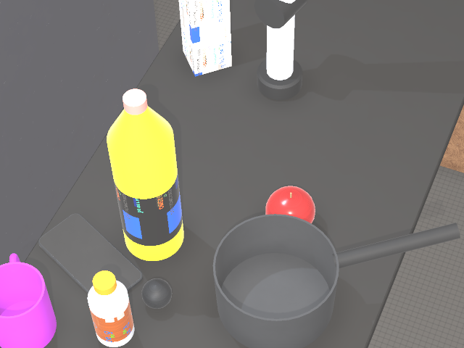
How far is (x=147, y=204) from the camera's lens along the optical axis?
1.448 m

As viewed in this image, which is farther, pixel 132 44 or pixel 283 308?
pixel 132 44

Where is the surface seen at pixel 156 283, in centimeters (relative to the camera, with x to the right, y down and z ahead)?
(-10.6, 15.2, 148.8)

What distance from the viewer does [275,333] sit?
4.649 ft

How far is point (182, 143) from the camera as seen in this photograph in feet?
5.555

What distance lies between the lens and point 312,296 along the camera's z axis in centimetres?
151.3

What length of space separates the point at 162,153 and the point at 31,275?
0.258 metres

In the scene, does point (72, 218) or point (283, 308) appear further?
point (72, 218)

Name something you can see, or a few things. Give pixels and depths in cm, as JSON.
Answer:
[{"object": "pot", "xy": [291, 277], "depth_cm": 153.3}, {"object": "bottle", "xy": [110, 310], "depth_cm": 140.2}]

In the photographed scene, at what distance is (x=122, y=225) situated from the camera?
1534 millimetres

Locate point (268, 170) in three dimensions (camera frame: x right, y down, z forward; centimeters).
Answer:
(5.7, -0.6, 165.7)

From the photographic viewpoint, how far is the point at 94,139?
247.2 cm

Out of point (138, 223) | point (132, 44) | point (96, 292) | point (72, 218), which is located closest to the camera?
point (96, 292)

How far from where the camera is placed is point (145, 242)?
152.2 centimetres

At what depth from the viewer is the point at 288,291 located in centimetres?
152.0

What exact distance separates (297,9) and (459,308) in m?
0.966

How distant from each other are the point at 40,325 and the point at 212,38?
1.833 ft

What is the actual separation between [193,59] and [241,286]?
1.374ft
